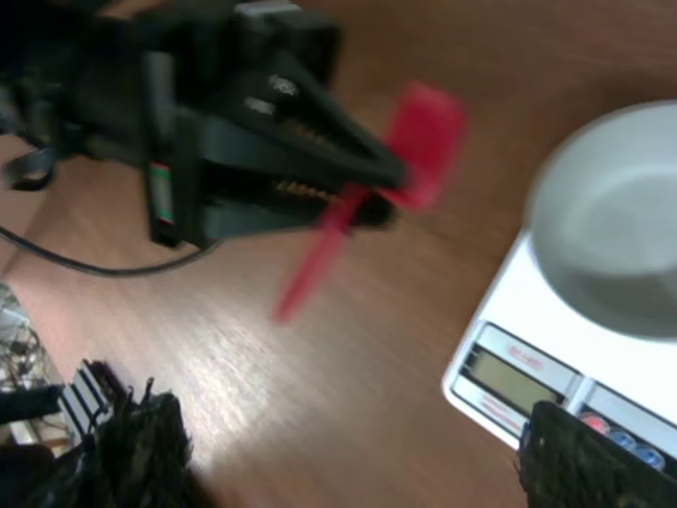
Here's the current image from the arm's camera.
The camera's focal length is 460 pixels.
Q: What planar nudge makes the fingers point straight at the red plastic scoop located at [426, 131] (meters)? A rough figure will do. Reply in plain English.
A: The horizontal and vertical correction to target the red plastic scoop located at [426, 131] is 0.03 metres right and 0.04 metres up.
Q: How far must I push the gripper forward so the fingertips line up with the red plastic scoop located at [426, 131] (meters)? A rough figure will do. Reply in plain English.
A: The gripper's remaining advance to be level with the red plastic scoop located at [426, 131] is 0.13 metres.
